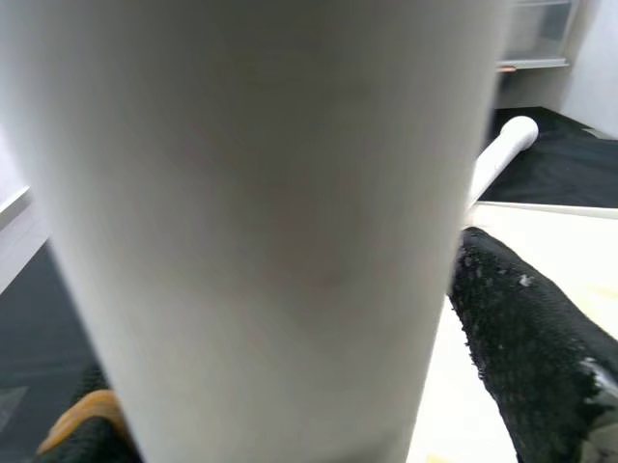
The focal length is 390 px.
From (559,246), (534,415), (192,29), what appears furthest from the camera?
(559,246)

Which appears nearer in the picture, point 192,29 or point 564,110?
point 192,29

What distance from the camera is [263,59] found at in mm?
37

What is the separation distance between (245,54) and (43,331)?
0.317 m

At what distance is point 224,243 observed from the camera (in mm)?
47

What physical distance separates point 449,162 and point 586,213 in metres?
0.379

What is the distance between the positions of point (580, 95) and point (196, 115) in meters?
0.661

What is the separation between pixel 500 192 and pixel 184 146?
0.417 m

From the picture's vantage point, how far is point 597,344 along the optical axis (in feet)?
0.189

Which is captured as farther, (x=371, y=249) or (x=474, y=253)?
(x=474, y=253)

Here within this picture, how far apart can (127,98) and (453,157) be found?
46mm

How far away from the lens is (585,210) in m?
0.352

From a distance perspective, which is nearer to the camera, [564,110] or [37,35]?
[37,35]

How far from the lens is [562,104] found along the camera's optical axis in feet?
1.872

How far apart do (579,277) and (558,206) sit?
115 millimetres

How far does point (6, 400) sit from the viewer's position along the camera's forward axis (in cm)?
23.4

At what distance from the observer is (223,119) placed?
4.0 centimetres

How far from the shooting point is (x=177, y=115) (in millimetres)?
41

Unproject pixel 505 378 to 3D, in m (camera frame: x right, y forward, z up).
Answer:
(0.035, 0.067, -0.027)

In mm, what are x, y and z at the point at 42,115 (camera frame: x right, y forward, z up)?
(-28, 40, 12)

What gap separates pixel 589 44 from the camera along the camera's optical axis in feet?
1.697

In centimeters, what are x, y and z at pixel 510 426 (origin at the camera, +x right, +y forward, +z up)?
(3.6, 6.8, -3.6)

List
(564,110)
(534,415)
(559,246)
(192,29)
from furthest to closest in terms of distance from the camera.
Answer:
(564,110) → (559,246) → (534,415) → (192,29)
